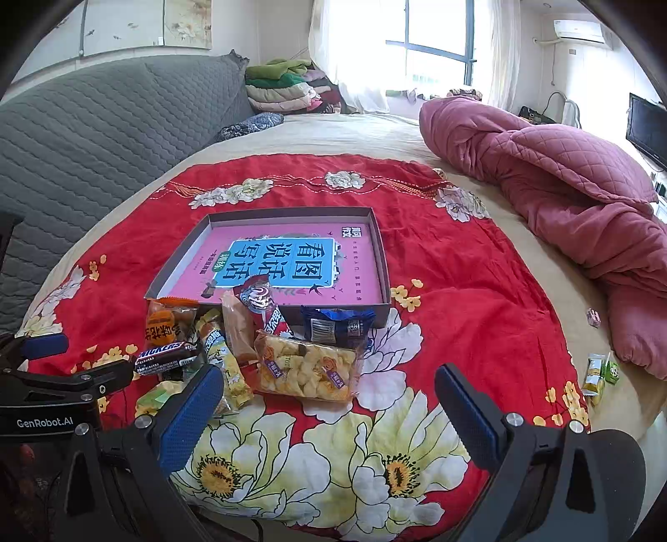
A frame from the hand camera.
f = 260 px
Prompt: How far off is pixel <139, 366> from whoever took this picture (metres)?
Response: 0.187 m.

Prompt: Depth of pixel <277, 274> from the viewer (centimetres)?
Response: 33.8 cm.

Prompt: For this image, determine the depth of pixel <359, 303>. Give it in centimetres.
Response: 29.5 cm.

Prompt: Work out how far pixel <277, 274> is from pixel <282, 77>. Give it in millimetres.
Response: 1878 mm.

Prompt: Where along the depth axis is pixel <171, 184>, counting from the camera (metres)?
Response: 0.603 m.

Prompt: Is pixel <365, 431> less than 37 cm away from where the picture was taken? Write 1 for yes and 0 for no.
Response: 1

